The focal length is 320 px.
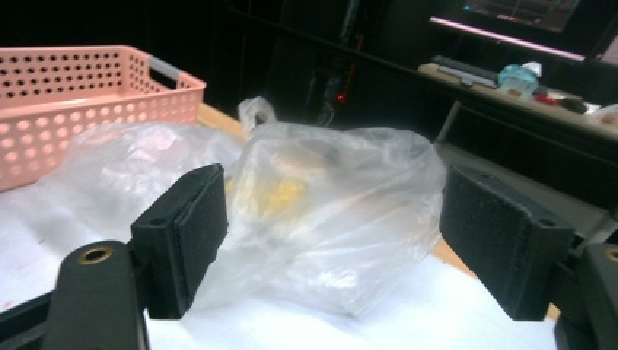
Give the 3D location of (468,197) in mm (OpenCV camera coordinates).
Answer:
(46, 7, 91)

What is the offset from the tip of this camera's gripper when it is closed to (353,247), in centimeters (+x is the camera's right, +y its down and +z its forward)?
(3.1, 5.7, 16.7)

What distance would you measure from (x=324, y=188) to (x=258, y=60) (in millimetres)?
1246

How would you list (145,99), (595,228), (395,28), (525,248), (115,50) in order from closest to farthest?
(525,248) → (145,99) → (115,50) → (595,228) → (395,28)

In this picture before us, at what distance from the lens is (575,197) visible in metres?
1.35

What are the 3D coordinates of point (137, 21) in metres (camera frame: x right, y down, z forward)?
(-0.648, -0.583, 1.194)

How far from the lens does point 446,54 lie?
1555mm

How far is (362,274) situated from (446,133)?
141.2cm

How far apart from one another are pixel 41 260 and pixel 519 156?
1.65 m

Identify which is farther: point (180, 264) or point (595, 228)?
point (595, 228)

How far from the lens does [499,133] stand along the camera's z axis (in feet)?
4.65

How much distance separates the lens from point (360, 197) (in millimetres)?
294

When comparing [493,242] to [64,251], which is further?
[64,251]

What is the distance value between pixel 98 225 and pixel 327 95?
1.75 meters

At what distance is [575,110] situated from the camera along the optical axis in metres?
1.01

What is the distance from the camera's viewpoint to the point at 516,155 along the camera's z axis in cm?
141.6

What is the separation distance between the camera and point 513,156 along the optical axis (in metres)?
1.43

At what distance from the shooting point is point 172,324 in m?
0.24

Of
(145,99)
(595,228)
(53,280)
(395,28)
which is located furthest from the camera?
(395,28)

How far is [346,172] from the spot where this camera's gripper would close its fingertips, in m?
0.21

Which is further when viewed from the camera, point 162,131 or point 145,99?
point 145,99

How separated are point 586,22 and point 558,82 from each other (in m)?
0.24

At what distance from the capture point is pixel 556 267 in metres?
0.07

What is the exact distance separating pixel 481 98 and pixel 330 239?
861mm

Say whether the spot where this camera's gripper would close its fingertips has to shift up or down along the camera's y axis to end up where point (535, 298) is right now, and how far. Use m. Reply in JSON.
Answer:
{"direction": "down", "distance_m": 0.022}

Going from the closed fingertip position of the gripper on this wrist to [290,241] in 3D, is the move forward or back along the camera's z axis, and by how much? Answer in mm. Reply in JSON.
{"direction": "forward", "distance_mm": 159}

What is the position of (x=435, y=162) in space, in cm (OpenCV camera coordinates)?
(14.4, -1.4, 36.0)
